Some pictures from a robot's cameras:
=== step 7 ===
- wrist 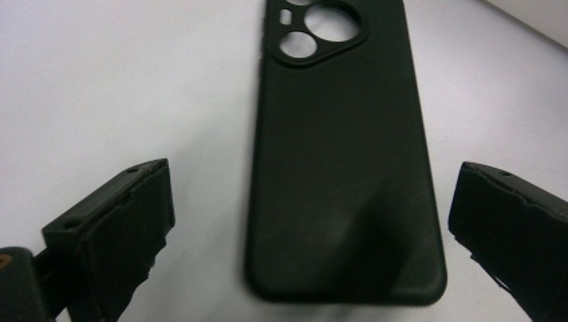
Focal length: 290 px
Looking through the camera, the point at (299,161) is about twelve centimetres away.
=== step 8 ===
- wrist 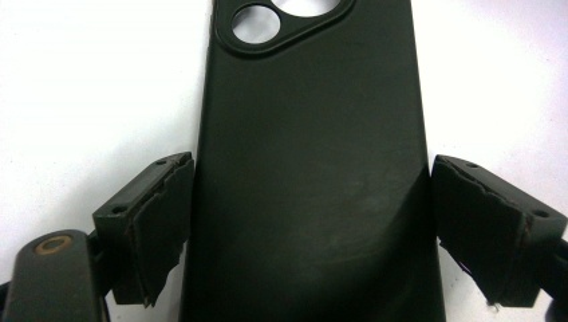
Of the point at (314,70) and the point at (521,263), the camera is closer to the point at (521,263).
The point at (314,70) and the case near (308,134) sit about two centimetres from each other.
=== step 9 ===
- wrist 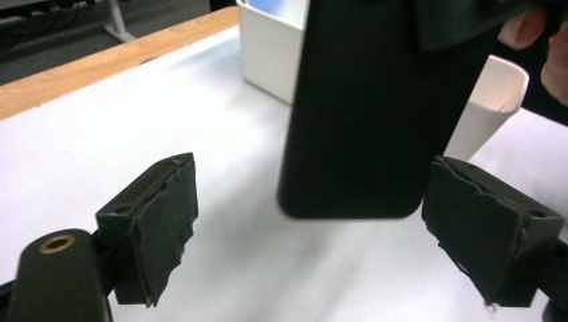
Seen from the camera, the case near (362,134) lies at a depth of twelve centimetres.
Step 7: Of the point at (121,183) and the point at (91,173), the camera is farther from the point at (91,173).
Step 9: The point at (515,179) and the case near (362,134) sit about twenty-seven centimetres from each other.
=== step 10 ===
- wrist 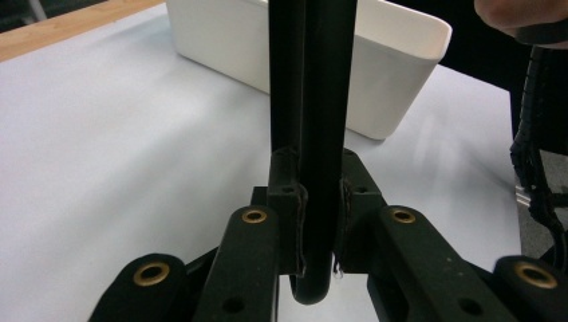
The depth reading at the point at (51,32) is thirty-seven centimetres.
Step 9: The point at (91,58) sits forty centimetres from the camera.
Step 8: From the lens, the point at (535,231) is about five centimetres away.
